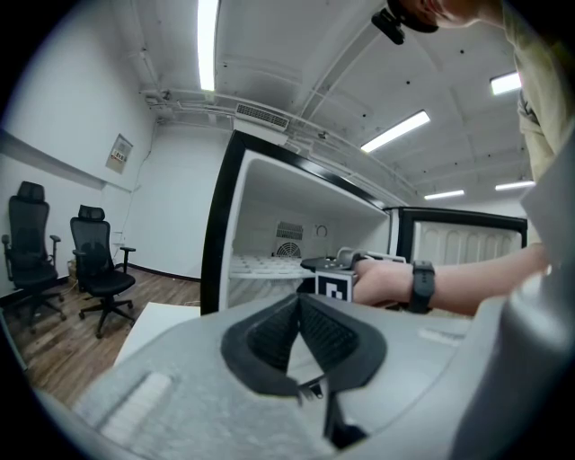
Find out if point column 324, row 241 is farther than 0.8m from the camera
No.
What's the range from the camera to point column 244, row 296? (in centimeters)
34.6cm.
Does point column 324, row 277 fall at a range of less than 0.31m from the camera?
Yes.
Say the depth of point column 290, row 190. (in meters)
0.249m.
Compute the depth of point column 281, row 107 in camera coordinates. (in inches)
77.3in.
